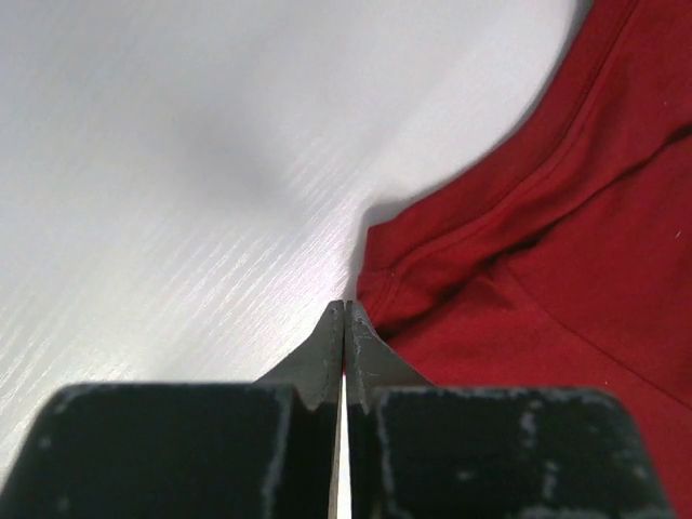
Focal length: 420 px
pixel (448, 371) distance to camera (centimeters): 21.6
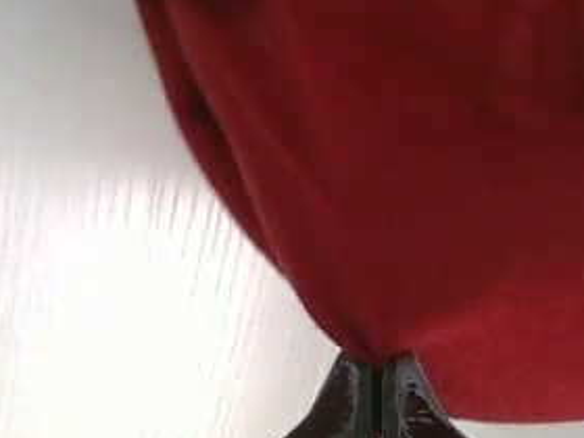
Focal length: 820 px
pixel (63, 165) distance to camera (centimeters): 24.5
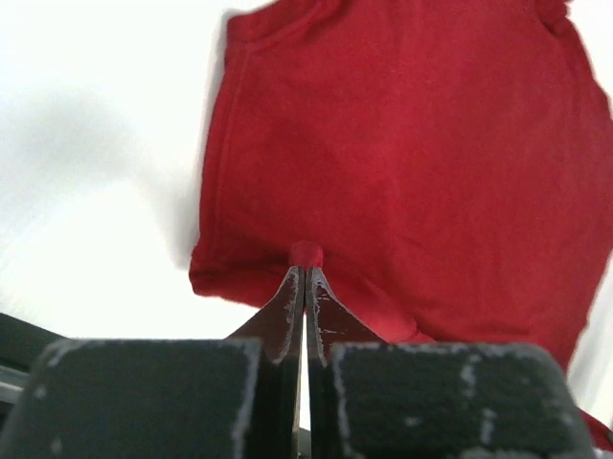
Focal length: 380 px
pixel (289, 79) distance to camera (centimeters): 27.6
